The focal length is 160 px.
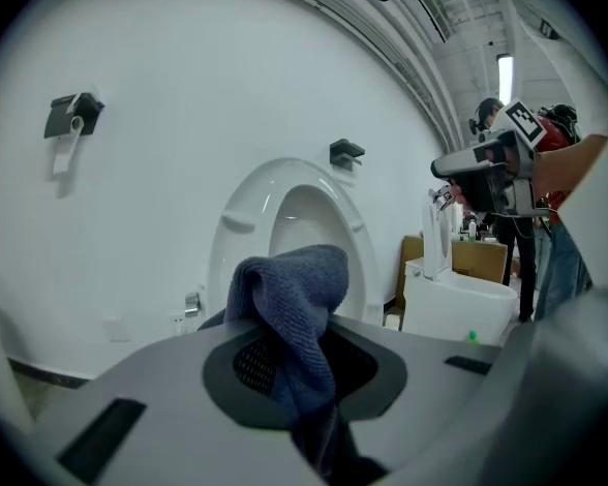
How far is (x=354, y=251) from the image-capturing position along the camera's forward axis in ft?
1.180

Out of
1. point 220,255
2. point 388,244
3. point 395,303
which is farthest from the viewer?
point 395,303

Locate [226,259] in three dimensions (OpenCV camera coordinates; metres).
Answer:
(-0.106, 0.023, 0.202)

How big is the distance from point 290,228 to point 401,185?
130.7 cm

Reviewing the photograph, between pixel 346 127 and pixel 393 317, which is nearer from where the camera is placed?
pixel 346 127

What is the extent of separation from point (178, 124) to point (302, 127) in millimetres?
490

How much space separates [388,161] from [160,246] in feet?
4.571

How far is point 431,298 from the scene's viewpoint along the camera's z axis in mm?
716

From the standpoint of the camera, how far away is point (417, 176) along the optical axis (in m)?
1.396

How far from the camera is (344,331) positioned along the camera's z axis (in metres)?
0.082

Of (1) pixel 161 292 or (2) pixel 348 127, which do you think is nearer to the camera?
(1) pixel 161 292

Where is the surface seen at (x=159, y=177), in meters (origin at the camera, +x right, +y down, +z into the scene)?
(-0.432, -0.195, 0.343)

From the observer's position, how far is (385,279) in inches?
43.10

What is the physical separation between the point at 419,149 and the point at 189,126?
222.0 centimetres

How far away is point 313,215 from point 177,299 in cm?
49.8

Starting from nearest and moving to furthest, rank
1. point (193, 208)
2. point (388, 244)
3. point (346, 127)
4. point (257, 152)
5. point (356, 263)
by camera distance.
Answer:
point (356, 263)
point (193, 208)
point (257, 152)
point (346, 127)
point (388, 244)

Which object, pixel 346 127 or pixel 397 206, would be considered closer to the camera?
pixel 346 127

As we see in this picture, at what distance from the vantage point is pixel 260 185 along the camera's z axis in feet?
0.748

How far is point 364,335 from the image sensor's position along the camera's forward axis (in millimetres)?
73

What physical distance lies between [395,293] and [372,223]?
739 mm

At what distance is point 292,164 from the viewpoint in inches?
10.71

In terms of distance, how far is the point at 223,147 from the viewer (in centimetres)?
43.7

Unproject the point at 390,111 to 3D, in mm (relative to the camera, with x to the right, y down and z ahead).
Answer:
(795, -1194, 1054)
